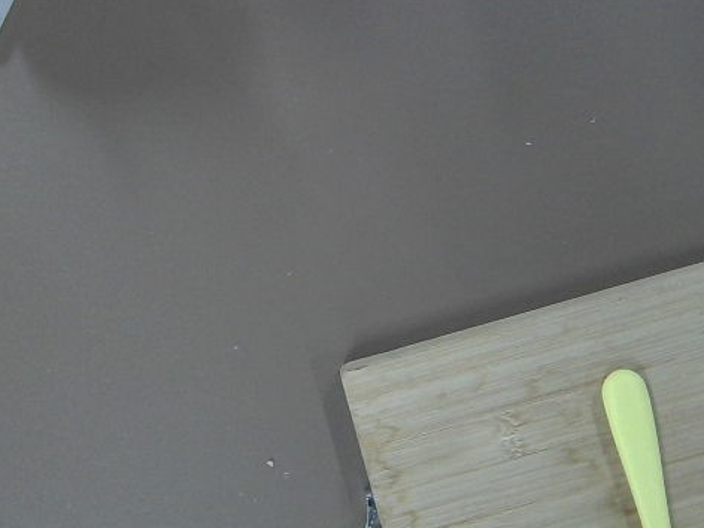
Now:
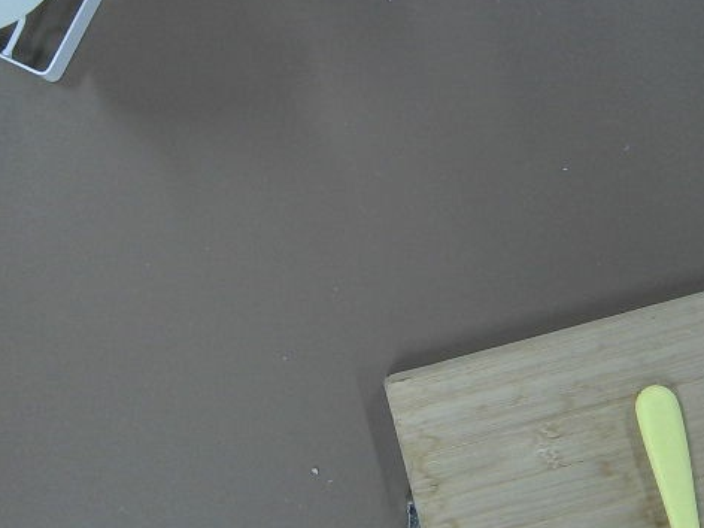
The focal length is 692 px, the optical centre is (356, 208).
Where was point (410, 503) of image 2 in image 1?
[369, 495]
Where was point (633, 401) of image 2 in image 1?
[599, 386]
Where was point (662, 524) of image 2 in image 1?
[631, 512]
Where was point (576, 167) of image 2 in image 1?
[541, 141]
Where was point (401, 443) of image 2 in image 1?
[358, 435]
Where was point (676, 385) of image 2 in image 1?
[644, 368]
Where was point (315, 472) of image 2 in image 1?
[270, 464]
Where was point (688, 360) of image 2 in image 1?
[657, 342]
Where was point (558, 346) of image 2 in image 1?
[521, 330]
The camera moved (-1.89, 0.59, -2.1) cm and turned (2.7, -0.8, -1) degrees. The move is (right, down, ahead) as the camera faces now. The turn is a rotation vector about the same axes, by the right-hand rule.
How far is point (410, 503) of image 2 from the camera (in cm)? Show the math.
In image 1: (369, 495)
Lens distortion: small
Corrected for the turn = (369, 495) rotated by (-2.7, 0.8, 1) degrees = (374, 534)
Shift in x = 374 - 410 = -36 px
Pixels from centre = 374 - 356 = 18 px
Depth = (focal length * move right - pixels from centre * move ahead) / shift = (692 * (-1.89) - 18 * (-2.1)) / (-36) = (-1307.88 - (-37.8)) / (-36) = -1270.08 / (-36) = 35.3 cm
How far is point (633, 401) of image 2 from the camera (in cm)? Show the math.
In image 1: (599, 386)
Lens distortion: small
Corrected for the turn = (599, 386) rotated by (-2.7, 0.8, 1) degrees = (610, 427)
Shift in y = 427 - 401 = 26 px
Pixels from centre = 427 - 208 = 219 px
Depth = (focal length * move down - pixels from centre * move ahead) / shift = (692 * 0.59 - 219 * (-2.1)) / 26 = (408.28 - (-459.9)) / 26 = 868.18 / 26 = 33.4 cm
